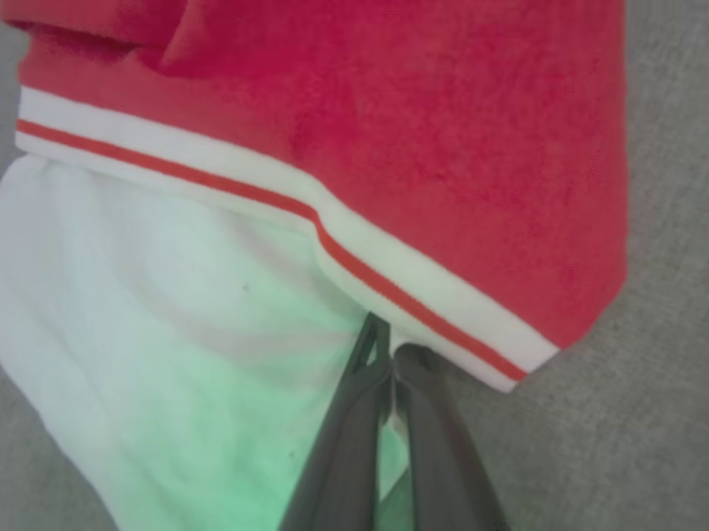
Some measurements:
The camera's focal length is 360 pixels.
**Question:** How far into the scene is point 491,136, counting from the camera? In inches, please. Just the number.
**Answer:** 3.2

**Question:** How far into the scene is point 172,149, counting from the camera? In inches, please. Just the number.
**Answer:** 4.3

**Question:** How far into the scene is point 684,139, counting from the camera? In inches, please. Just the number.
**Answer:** 2.8

